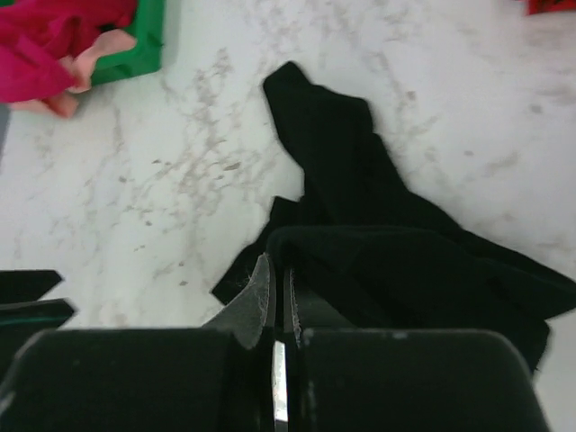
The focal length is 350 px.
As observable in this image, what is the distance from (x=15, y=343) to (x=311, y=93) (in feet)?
1.19

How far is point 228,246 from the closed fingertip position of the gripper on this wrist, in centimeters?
31.2

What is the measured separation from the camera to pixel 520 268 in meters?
0.33

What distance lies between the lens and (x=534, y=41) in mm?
380

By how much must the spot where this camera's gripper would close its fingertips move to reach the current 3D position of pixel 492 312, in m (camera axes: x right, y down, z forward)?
(0.192, 0.068, 0.172)

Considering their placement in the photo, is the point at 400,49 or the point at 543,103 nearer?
the point at 543,103

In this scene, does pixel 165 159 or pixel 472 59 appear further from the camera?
pixel 165 159

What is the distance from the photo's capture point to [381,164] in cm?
39.1

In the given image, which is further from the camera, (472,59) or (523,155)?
(472,59)

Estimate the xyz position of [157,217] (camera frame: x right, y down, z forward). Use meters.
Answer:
(-0.183, 0.001, 0.496)

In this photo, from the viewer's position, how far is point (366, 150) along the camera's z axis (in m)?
0.40

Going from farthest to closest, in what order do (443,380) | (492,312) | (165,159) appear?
(165,159)
(492,312)
(443,380)

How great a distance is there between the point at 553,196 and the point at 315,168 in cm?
24.1

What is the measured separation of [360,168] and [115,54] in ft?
1.26

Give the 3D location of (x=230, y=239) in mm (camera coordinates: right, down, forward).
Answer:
(-71, 29, 453)

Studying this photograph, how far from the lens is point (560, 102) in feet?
1.19

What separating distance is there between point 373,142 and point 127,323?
400 mm

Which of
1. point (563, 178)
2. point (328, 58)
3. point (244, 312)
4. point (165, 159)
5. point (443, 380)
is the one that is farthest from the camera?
point (165, 159)

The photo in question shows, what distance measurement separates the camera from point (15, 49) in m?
0.49

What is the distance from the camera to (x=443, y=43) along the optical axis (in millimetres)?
411

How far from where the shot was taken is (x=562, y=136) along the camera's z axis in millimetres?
355

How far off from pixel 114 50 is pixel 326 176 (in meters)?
0.40

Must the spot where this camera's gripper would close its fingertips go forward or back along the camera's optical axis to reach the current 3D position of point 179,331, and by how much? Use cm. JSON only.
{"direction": "back", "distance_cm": 11.4}

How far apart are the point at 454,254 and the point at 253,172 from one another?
0.26 meters

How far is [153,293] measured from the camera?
475 millimetres

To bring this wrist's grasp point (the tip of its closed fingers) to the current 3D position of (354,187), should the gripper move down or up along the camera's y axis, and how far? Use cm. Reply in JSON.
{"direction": "up", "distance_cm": 5.3}

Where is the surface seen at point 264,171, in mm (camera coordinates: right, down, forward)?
(-29, -59, 455)
